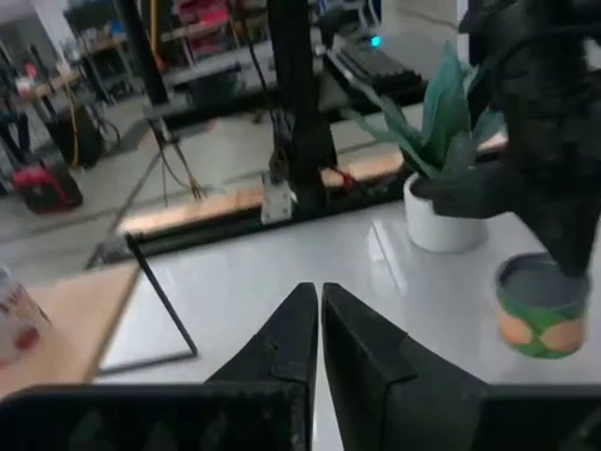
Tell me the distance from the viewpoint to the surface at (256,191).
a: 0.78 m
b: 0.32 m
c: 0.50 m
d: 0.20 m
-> a
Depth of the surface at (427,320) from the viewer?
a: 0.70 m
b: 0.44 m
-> b
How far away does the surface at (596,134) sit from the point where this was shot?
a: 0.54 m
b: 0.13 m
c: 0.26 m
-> c
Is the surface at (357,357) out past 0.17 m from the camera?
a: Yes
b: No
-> b
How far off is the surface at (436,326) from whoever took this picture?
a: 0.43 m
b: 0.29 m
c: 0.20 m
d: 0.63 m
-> a
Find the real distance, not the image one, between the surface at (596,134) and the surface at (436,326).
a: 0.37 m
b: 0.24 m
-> b
